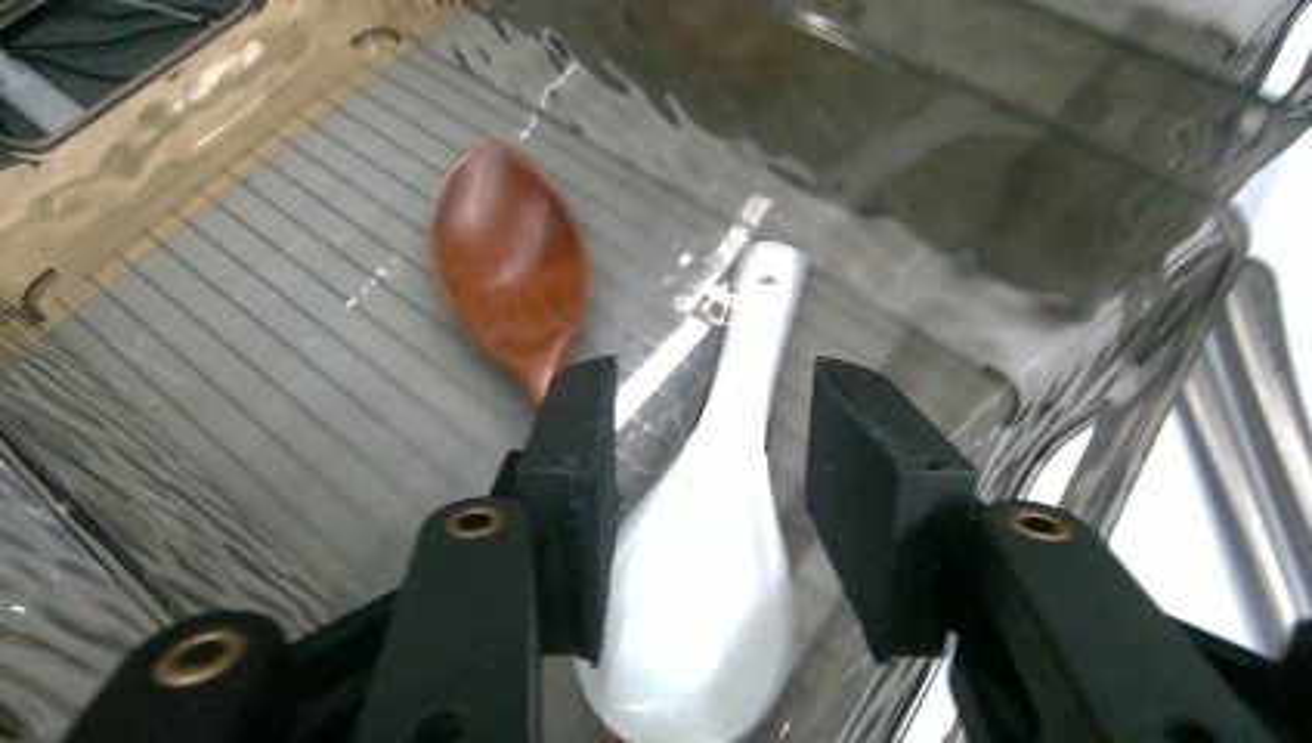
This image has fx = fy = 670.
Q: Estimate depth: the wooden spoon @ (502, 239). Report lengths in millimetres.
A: 180
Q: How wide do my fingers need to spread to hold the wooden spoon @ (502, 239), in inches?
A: 2.2
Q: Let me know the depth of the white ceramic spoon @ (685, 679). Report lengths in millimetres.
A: 118
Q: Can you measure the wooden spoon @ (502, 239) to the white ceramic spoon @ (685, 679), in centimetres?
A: 11.8
